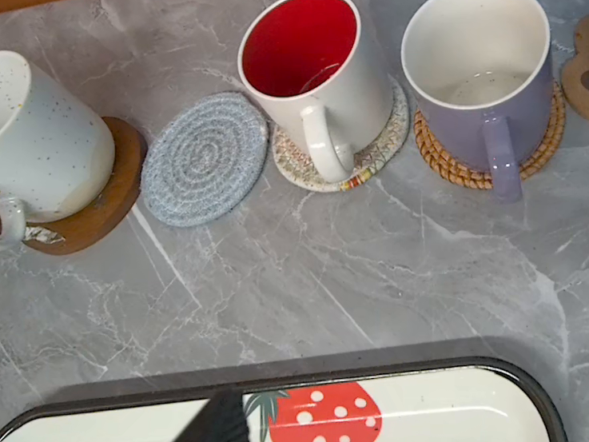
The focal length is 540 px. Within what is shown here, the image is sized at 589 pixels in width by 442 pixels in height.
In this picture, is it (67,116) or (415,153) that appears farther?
(67,116)

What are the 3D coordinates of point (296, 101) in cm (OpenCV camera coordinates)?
(0.3, -6.8, 32.8)

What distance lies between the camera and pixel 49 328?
0.459m

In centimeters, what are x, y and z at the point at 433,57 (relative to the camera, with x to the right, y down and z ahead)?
(8.7, -9.6, 32.3)

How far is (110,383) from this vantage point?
1.372 feet

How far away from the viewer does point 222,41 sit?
506 mm

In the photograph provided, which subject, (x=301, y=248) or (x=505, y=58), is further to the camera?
(x=301, y=248)

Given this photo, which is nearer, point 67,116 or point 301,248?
point 301,248

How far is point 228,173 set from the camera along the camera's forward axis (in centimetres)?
43.5

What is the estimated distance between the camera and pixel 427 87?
1.068 ft

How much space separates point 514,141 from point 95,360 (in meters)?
0.311

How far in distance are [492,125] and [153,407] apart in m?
0.256

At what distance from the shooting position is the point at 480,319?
1.045 ft

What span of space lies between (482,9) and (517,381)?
0.663 ft

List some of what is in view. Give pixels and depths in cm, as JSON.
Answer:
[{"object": "grey woven coaster", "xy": [204, 158], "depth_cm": 45.1}]

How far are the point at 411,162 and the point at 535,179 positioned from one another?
88 mm

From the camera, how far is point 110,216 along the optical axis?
46.4 centimetres

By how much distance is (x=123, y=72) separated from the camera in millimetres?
542
